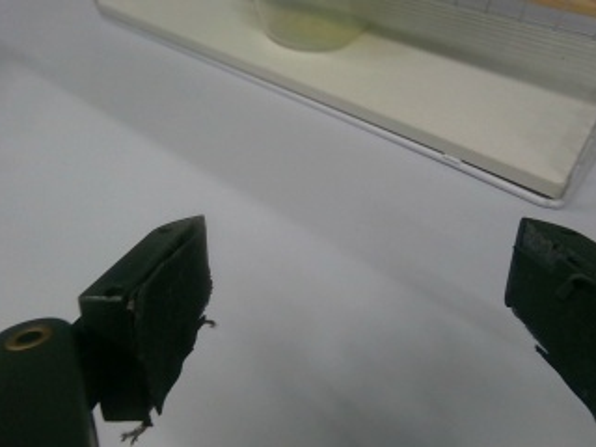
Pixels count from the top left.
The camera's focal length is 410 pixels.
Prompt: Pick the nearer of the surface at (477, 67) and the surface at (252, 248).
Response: The surface at (252, 248).

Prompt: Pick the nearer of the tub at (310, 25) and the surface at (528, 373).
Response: The surface at (528, 373).

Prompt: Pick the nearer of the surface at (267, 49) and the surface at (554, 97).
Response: The surface at (554, 97).

